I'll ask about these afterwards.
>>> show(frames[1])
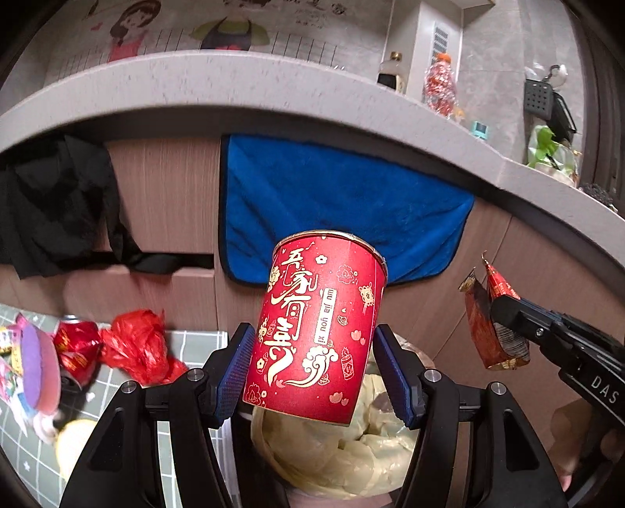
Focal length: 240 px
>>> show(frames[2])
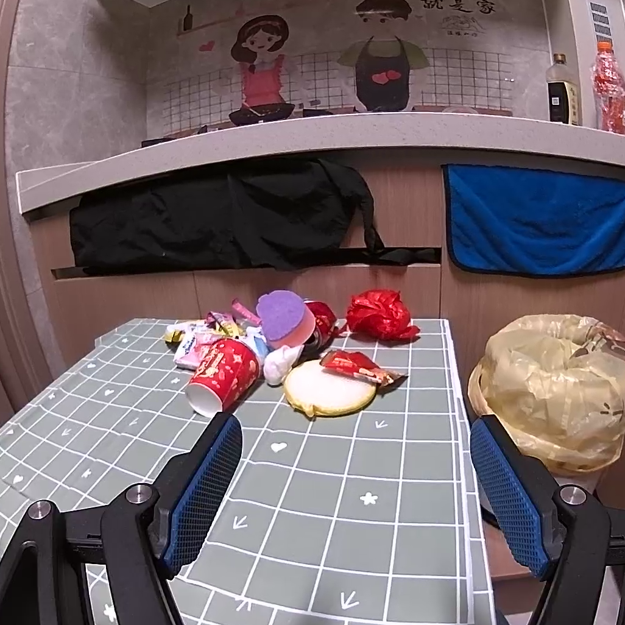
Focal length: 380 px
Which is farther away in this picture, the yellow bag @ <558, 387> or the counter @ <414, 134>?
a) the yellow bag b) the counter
b
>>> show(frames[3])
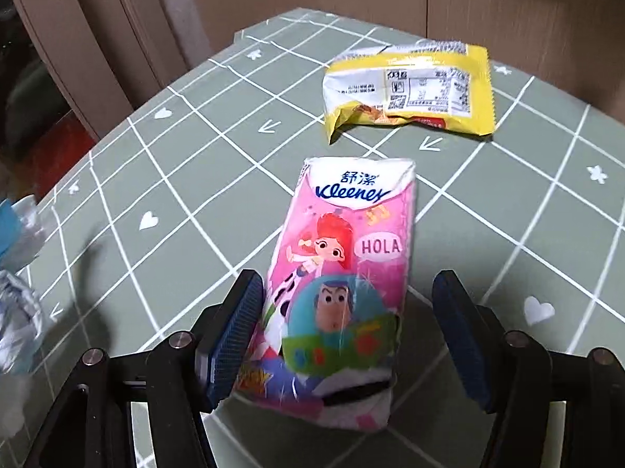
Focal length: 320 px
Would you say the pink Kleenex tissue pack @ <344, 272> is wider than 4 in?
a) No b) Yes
a
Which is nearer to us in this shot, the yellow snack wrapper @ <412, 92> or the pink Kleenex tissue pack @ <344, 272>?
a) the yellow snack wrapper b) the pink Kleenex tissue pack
b
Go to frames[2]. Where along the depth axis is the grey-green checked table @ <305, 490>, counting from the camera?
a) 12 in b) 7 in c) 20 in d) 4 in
a
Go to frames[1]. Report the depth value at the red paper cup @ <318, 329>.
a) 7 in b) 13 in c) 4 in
c
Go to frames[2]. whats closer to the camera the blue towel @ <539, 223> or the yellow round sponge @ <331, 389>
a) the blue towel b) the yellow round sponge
b
